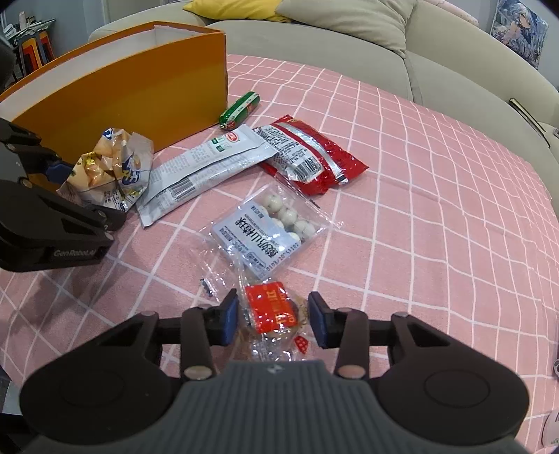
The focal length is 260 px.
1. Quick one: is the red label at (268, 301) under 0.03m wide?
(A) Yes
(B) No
A
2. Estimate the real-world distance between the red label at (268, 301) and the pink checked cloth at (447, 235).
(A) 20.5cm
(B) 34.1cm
A
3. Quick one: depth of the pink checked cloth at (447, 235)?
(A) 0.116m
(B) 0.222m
B
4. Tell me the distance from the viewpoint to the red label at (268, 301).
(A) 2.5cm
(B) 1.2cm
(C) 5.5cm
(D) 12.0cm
D
